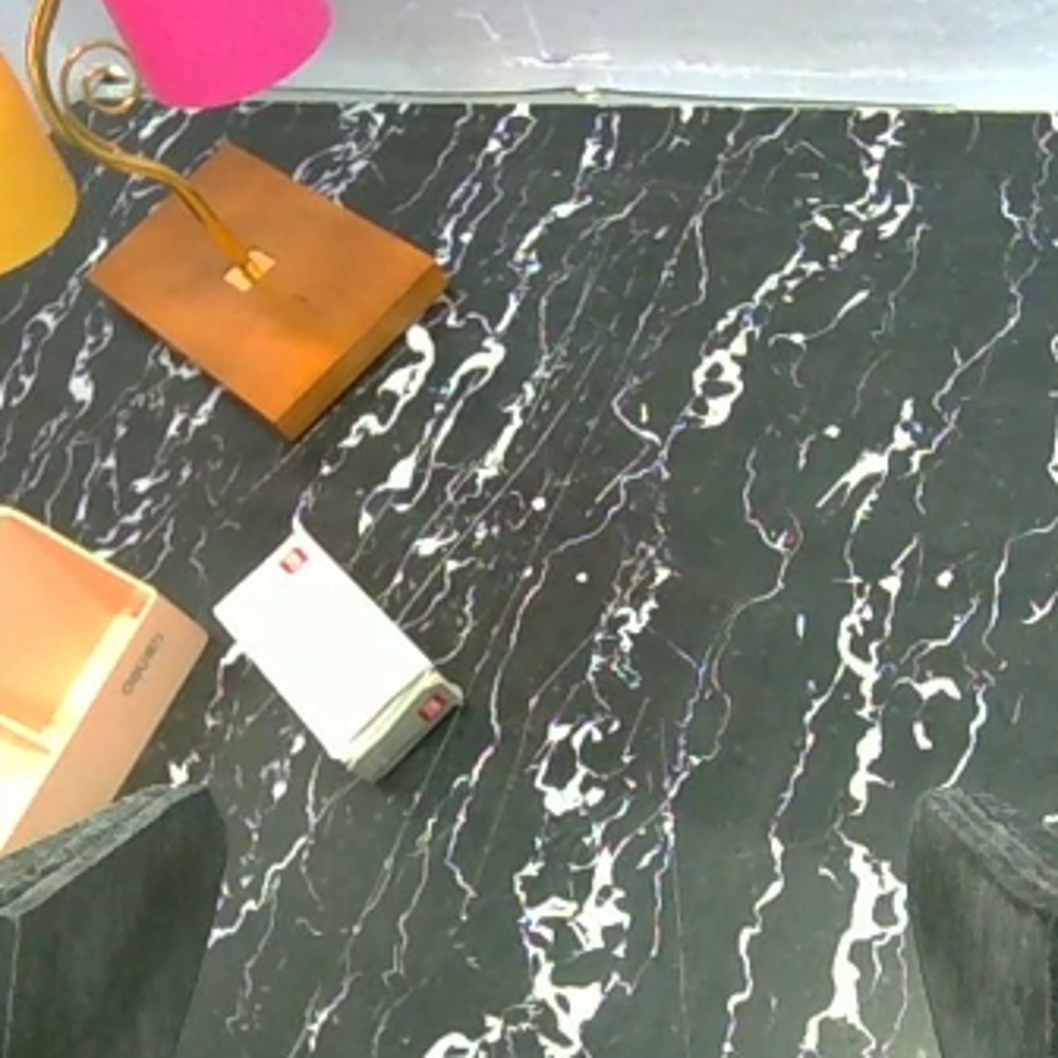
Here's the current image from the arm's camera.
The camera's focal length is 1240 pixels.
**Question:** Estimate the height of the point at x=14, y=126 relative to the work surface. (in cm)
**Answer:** 21.5

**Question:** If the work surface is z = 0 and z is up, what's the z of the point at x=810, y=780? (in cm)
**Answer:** 0.0

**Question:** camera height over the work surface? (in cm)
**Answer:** 43.4

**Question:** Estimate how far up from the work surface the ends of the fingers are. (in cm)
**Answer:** 30.3

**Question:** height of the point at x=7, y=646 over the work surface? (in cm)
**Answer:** 5.1

